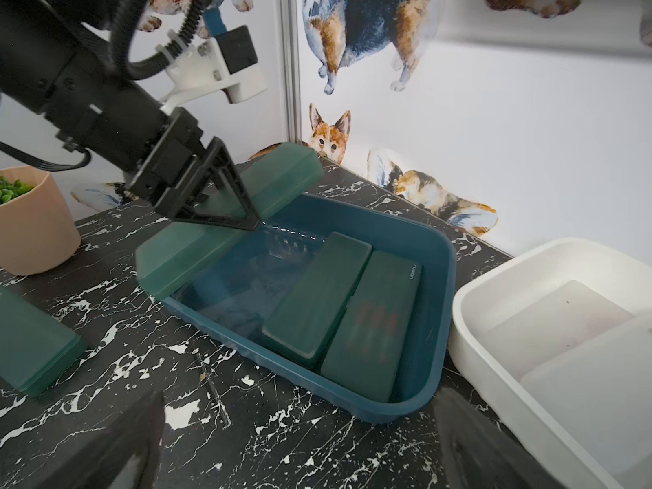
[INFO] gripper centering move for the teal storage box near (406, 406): 0.080 m right, 0.105 m down
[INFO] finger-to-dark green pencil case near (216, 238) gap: 0.170 m
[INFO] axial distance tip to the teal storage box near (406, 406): 0.073 m
